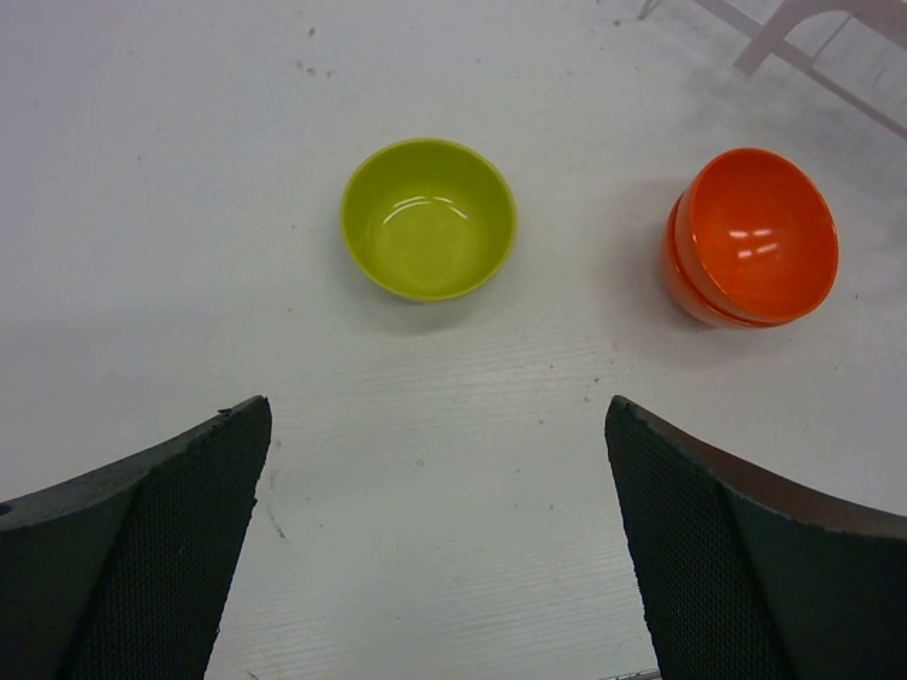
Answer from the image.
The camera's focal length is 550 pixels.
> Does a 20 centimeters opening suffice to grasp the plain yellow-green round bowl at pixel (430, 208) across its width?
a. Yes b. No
a
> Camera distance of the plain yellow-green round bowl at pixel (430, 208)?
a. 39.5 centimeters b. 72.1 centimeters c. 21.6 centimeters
a
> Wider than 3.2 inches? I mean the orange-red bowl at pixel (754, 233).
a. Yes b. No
a
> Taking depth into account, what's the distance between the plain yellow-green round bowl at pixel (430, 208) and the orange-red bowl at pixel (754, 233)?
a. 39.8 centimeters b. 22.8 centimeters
b
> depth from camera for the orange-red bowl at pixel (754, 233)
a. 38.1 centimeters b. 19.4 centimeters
a
